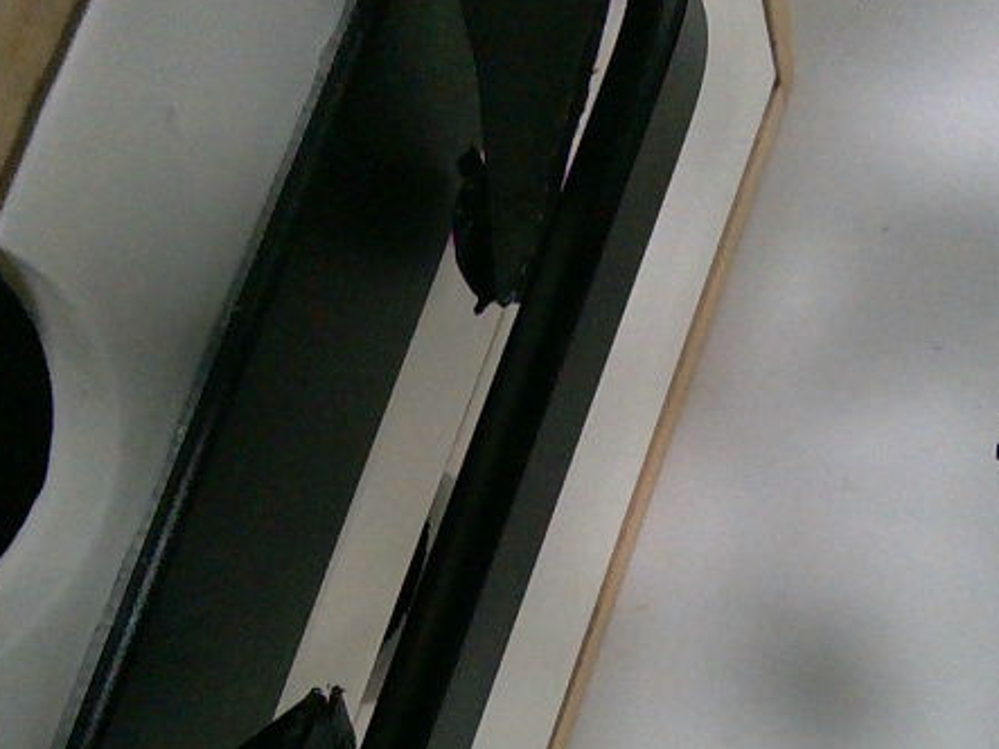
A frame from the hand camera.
hand lined up w/ the drawer at x=192, y=183 to within 4 cm? Answer yes or no. -> No
How far ahead of the fingertips, along the approach axis, is the drawer at x=192, y=183? -> That'd be 1.8 cm.
